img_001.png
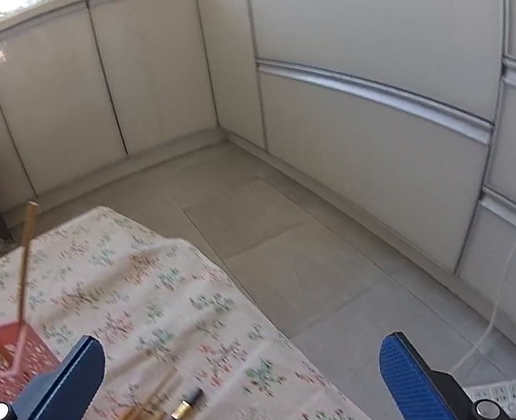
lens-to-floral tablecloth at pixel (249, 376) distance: 12.3 inches
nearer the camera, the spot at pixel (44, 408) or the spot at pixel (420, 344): the spot at pixel (44, 408)
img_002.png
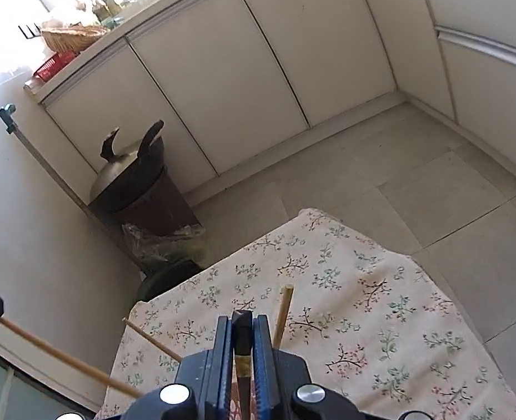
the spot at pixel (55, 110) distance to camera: 41.8 inches
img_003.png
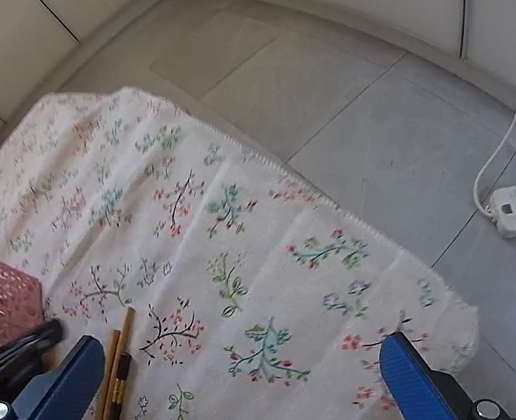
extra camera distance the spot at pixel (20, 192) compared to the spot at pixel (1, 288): 5.1 inches
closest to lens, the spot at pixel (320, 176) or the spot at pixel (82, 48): the spot at pixel (320, 176)
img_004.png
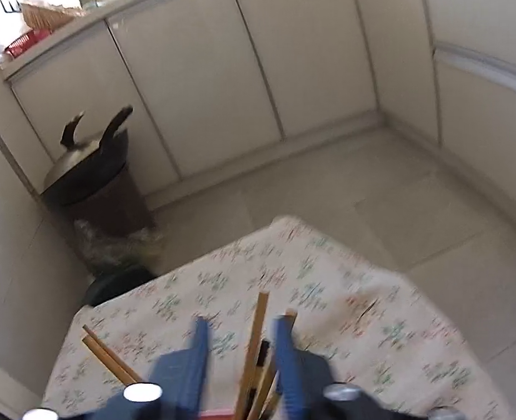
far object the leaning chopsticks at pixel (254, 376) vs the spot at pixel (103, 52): the spot at pixel (103, 52)
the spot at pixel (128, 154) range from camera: 44.9 inches
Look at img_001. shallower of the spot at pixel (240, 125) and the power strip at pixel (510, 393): the power strip at pixel (510, 393)
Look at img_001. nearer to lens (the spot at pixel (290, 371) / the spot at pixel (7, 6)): the spot at pixel (290, 371)
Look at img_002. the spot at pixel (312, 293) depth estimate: 19.7 inches
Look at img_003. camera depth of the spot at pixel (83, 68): 43.3 inches
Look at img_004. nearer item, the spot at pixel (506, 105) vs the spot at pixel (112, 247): the spot at pixel (506, 105)
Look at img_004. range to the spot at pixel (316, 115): 48.3 inches
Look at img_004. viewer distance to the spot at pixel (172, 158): 47.1 inches
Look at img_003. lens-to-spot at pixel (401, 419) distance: 6.3 inches
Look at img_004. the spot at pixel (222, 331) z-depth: 17.1 inches
